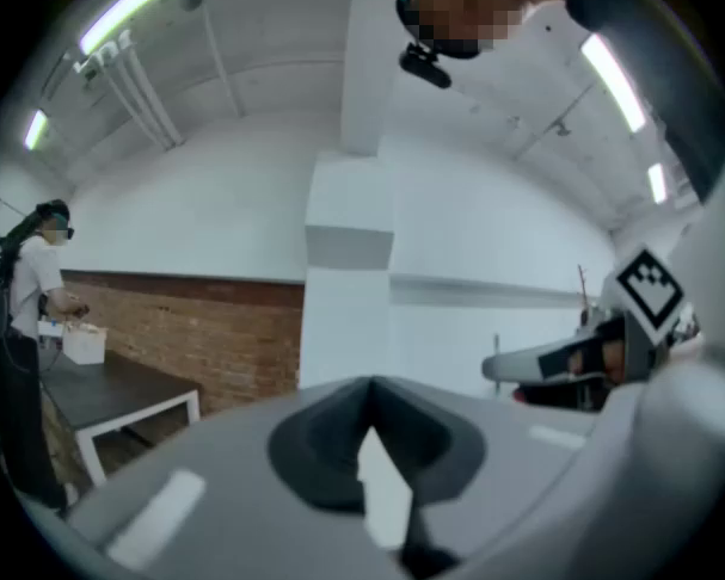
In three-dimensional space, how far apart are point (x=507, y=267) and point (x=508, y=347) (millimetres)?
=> 598
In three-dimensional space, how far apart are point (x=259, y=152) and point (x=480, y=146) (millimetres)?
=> 2215
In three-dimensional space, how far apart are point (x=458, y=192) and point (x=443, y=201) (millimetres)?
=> 198
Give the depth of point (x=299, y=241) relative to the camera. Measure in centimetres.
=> 94.6
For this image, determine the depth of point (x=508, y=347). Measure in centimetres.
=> 108.9
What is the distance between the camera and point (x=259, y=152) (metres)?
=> 1.060
